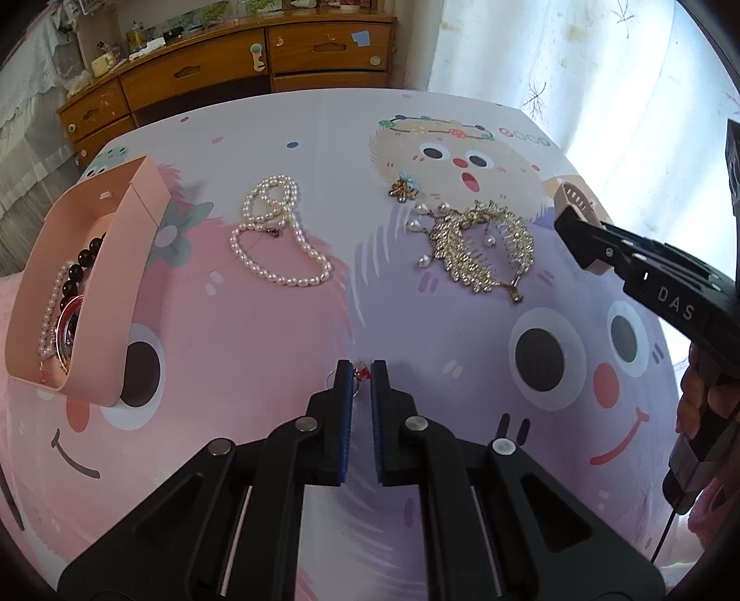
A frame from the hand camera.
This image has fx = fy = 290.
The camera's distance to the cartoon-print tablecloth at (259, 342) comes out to 14.5 cm.
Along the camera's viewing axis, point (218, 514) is 4.0 cm out.
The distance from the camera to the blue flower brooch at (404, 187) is 19.9 cm.
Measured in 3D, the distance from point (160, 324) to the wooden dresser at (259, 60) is 79.6 cm.
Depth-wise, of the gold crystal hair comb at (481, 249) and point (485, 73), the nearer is the gold crystal hair comb at (481, 249).
